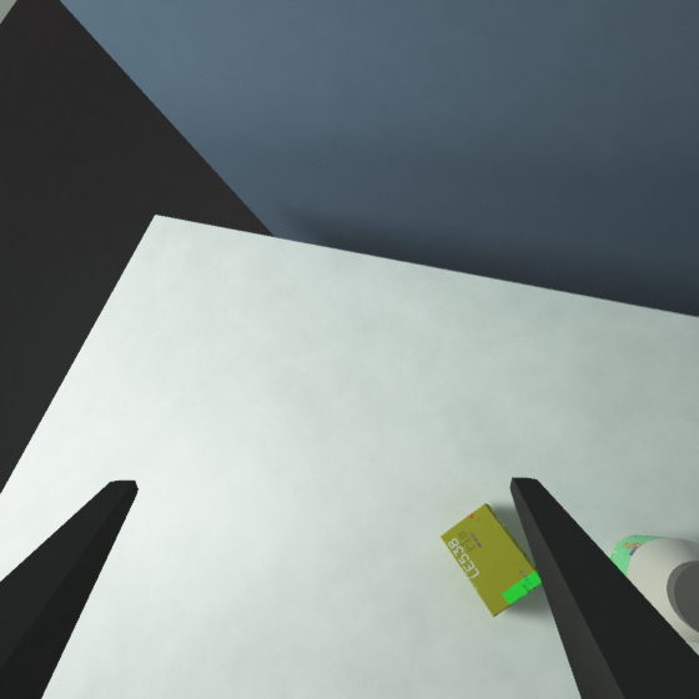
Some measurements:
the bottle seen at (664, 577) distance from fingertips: 19.4 cm.
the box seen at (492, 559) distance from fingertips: 25.4 cm.
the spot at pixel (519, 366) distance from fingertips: 31.3 cm.
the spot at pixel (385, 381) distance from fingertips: 31.4 cm.
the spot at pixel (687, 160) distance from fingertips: 43.8 cm.
